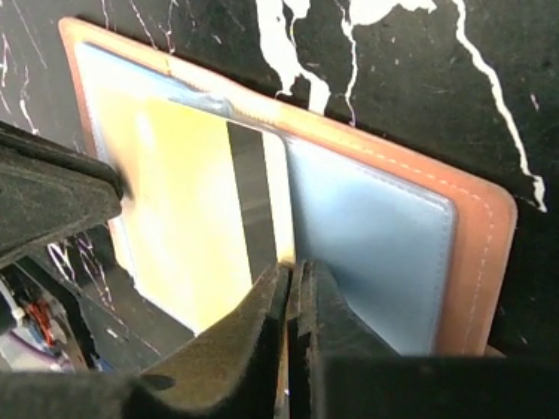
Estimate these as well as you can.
<question>Can you tell if point (185, 14) is closer to the camera than point (464, 8)?</question>
<answer>No.</answer>
<question>What's the camera's distance to point (547, 119) in cm? Round it. Don't use digits.</question>
<answer>Nine centimetres.</answer>
<question>Estimate the camera's range to point (516, 113). Measure in cm. Round it. Don't use digits.</question>
<answer>Ten centimetres.</answer>
<question>Depth to point (482, 205), please. Measure in cm. Round it. Don't use digits.</question>
<answer>Eleven centimetres.</answer>
<question>Is point (488, 259) less than 4.7 centimetres from the camera?</question>
<answer>No.</answer>
